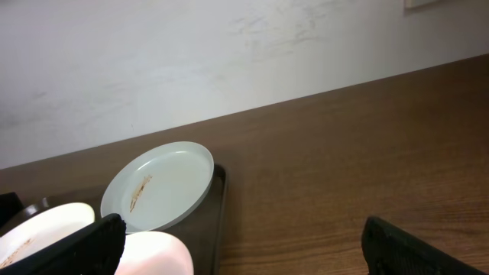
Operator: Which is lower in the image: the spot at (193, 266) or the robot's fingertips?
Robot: the spot at (193, 266)
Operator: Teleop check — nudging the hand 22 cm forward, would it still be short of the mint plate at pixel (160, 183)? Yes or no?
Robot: yes
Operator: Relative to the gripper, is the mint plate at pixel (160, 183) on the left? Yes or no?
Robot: yes
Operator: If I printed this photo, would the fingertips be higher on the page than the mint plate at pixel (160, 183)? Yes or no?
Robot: no
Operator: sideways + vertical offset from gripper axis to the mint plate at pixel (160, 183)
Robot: left: 14.0 cm / down: 17.4 cm
